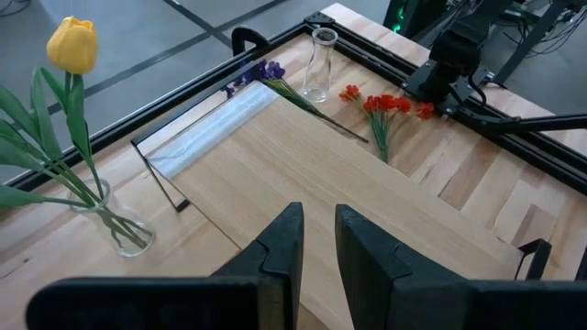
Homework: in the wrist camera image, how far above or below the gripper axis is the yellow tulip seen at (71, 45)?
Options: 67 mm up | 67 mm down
67 mm up
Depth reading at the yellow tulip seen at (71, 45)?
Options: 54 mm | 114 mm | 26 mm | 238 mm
238 mm
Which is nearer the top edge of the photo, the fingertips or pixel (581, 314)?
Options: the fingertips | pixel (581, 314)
the fingertips
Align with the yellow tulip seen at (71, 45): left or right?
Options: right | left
left
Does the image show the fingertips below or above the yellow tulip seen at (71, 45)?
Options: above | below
below
